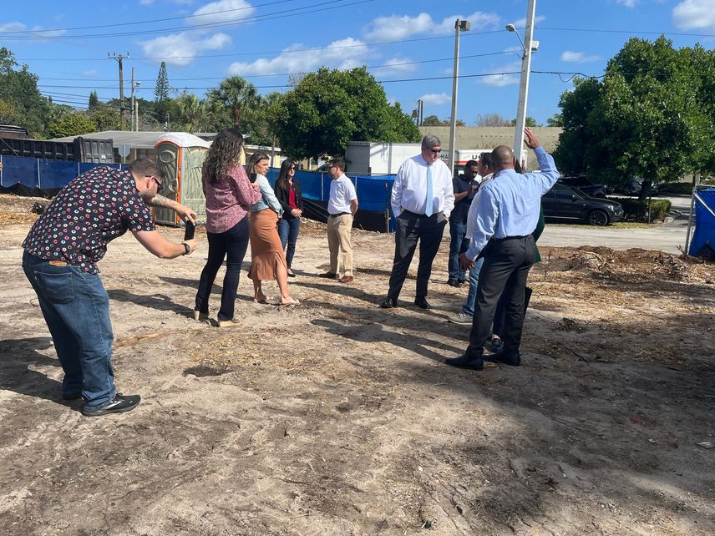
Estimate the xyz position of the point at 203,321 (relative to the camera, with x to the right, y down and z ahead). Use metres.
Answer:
(-1.51, 0.52, 6.04)

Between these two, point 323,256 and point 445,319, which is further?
point 323,256

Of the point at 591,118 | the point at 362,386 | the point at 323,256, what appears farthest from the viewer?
the point at 591,118

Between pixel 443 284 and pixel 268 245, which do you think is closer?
pixel 268 245

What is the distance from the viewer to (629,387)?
180 inches

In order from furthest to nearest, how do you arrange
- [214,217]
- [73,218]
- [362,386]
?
[214,217]
[362,386]
[73,218]

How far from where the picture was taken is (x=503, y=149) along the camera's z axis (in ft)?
15.5

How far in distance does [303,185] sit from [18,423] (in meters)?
14.2

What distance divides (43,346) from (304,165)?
49034 mm

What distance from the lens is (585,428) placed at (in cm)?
384

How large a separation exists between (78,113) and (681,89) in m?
75.2

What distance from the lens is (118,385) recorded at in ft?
14.1

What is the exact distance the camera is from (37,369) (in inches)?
180

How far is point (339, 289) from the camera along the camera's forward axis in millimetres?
7893

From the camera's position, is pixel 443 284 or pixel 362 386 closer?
pixel 362 386

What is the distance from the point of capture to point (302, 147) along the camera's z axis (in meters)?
36.1

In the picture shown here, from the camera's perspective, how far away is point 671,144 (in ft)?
72.6

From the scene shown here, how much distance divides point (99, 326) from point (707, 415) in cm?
399

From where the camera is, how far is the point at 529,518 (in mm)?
2841

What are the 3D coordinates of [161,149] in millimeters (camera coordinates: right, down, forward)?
(-4646, -2808, 14551)

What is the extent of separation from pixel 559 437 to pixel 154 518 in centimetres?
232

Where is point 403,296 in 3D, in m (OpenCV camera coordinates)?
(0.58, 0.36, 7.56)

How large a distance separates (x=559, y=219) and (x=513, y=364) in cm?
1753
